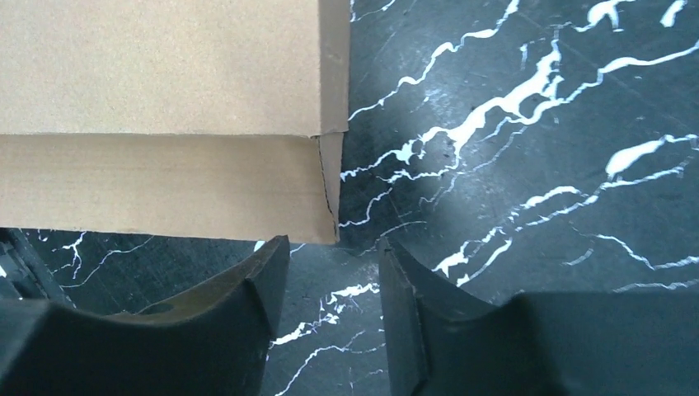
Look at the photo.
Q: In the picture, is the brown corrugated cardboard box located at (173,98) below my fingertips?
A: No.
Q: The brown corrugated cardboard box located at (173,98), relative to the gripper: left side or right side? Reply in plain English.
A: The brown corrugated cardboard box located at (173,98) lies to the gripper's left.
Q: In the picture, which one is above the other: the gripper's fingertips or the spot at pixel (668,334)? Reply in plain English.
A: The gripper's fingertips appear above the spot at pixel (668,334) in the picture.
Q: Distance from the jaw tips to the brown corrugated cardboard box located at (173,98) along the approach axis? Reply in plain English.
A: The forward distance from the fingertips along the approach axis to the brown corrugated cardboard box located at (173,98) is 3.4 centimetres.
